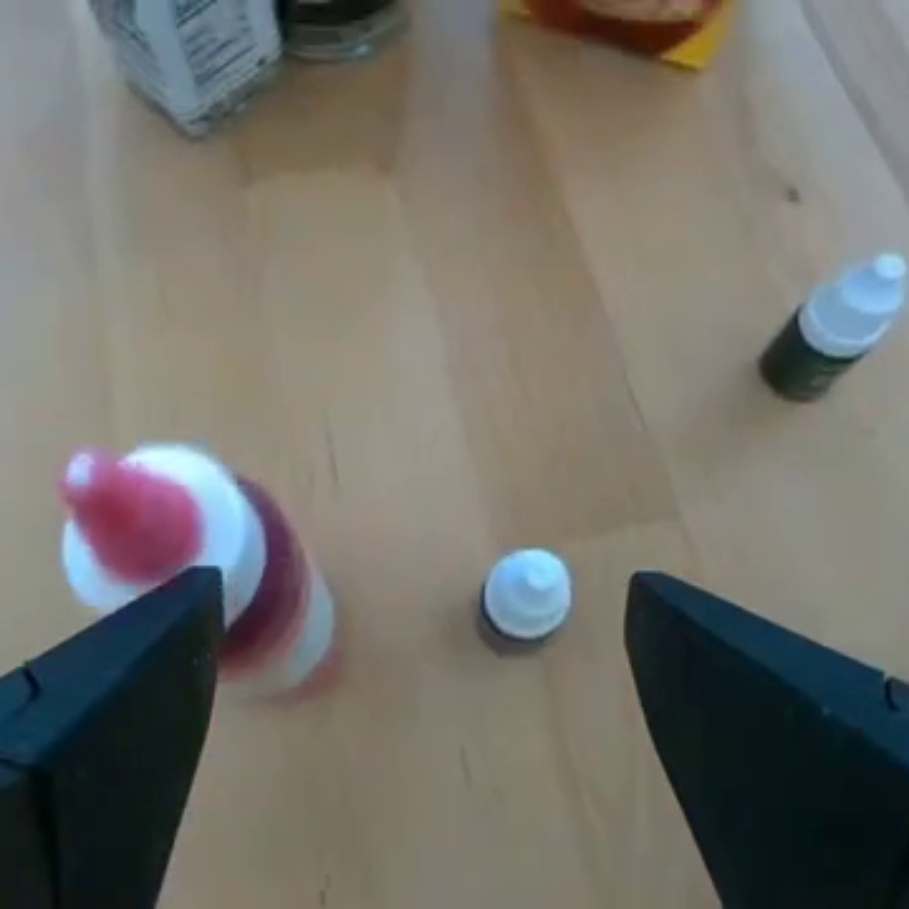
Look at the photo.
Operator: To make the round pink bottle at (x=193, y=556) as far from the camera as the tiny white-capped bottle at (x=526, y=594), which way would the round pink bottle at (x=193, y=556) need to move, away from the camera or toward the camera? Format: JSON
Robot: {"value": "away from the camera"}
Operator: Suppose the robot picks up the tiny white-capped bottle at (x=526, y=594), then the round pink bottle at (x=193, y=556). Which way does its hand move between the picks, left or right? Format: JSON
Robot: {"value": "left"}
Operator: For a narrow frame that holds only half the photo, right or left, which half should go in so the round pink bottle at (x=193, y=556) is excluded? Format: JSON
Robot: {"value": "right"}
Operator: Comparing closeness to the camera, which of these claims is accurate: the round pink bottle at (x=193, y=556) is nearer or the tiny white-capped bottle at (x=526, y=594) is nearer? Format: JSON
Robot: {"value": "the round pink bottle is nearer"}
